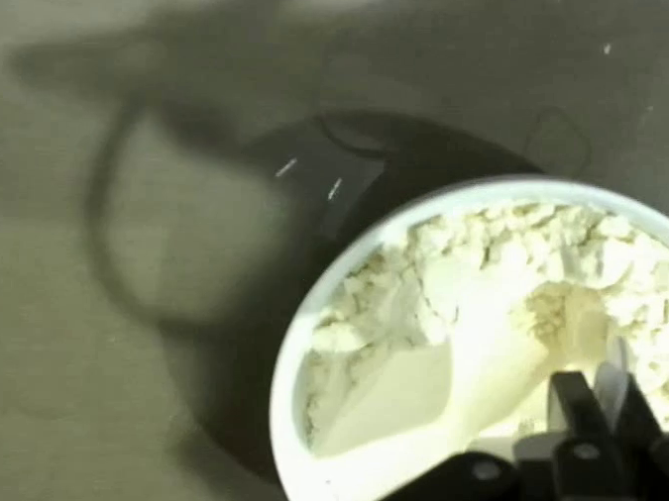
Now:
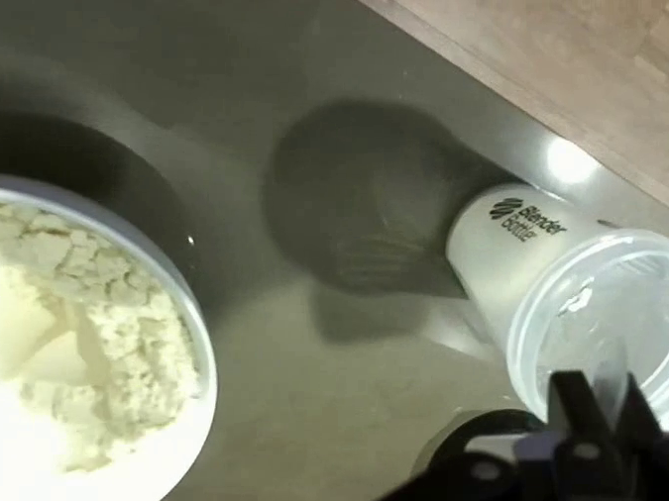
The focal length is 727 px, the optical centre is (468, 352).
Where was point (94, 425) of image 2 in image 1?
hidden
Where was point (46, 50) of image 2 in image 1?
[574, 41]
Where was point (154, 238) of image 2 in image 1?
hidden
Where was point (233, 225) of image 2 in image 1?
out of view
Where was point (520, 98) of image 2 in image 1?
out of view
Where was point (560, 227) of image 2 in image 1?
out of view
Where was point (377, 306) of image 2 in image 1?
out of view
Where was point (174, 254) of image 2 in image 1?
out of view
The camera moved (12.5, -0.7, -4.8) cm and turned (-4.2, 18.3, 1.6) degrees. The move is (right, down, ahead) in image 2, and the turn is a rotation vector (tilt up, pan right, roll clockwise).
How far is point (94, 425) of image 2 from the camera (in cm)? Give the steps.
Match in image 1: hidden, so can't triangulate
Estimated depth ≈ 31.0 cm
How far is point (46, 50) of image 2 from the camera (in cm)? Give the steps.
Match in image 1: (574, 41)
Lens distortion: small
Without the rotation = (574, 41) rotated by (4.2, -18.3, -1.6) degrees = (329, -27)
Parallax in x = 329 - 46 = 283 px
Pixels from centre = 329 - 468 = -139 px
Depth = (focal length × move right - pixels from centre × move ahead) / parallax = (727 × 12.5 - (-139) × (-4.8)) / 283 = (9087.5 - 667.2) / 283 = 8420.3 / 283 = 29.8 cm
